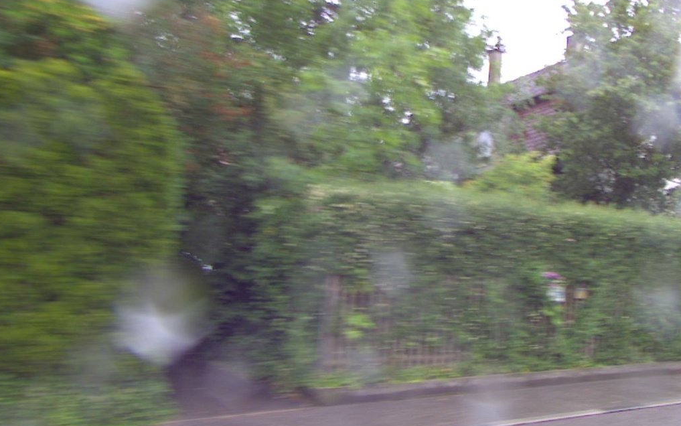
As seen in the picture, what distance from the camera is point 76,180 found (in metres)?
6.16

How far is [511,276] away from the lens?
8.53 metres

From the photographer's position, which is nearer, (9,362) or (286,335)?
(9,362)

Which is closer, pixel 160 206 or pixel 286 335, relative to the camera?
pixel 160 206

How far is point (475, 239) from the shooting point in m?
8.25

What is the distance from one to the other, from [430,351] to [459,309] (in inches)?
25.3

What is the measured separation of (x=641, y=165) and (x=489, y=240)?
9.88 m

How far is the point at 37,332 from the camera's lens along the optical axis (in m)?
5.87

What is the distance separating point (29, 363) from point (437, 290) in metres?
4.46

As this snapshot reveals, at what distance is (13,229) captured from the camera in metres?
5.92

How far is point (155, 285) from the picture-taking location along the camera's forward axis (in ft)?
21.5

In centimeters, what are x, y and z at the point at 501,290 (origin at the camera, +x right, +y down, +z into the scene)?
(214, 99, 859)

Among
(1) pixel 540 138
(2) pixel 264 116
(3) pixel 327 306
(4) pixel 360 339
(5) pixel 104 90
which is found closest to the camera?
(5) pixel 104 90

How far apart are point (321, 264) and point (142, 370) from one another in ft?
7.11

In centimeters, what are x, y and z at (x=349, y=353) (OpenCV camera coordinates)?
(10, 153, 737)

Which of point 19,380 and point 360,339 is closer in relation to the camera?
point 19,380

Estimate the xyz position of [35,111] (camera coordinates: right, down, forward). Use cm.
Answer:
(-273, -86, 615)

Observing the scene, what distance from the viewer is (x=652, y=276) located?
983 cm

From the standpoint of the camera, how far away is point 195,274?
1183 centimetres

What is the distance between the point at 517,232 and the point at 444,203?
49.4 inches

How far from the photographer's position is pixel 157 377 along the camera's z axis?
6.37 m

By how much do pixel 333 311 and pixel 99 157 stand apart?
285cm

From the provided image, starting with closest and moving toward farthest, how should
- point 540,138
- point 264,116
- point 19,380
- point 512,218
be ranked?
1. point 19,380
2. point 512,218
3. point 264,116
4. point 540,138
